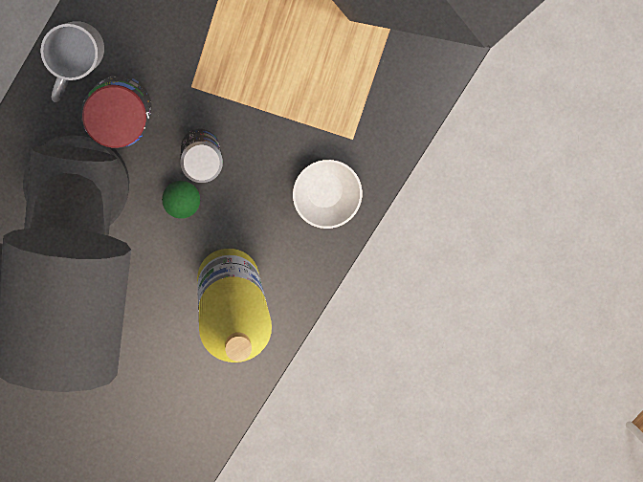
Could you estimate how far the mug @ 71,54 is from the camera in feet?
Roughly 4.7 feet from the viewpoint.

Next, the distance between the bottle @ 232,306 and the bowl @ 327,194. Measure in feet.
Roughly 1.0 feet in a straight line.

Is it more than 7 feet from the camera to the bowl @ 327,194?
No

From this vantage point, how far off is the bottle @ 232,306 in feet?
Maybe 4.2 feet.

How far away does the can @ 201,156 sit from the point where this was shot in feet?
About 4.4 feet.

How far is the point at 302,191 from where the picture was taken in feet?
Somewhere near 4.9 feet.

